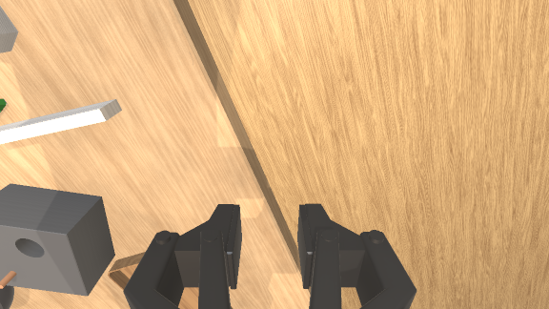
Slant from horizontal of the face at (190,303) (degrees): 0
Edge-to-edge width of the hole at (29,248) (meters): 0.020
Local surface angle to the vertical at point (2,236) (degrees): 90
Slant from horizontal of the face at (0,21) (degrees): 90
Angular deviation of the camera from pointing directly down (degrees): 30
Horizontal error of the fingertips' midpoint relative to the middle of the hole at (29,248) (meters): 0.197
